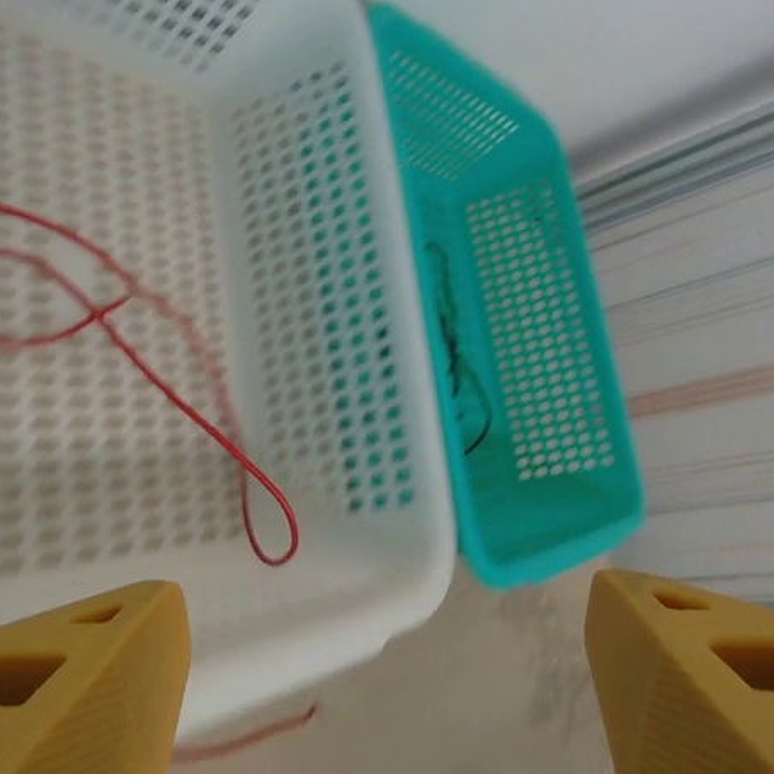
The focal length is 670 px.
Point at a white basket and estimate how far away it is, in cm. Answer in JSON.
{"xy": [176, 106], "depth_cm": 38.6}
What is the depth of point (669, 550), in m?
0.731
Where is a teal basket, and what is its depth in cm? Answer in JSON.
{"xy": [536, 417], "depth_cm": 56.4}
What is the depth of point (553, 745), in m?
0.531
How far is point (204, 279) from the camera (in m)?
0.371
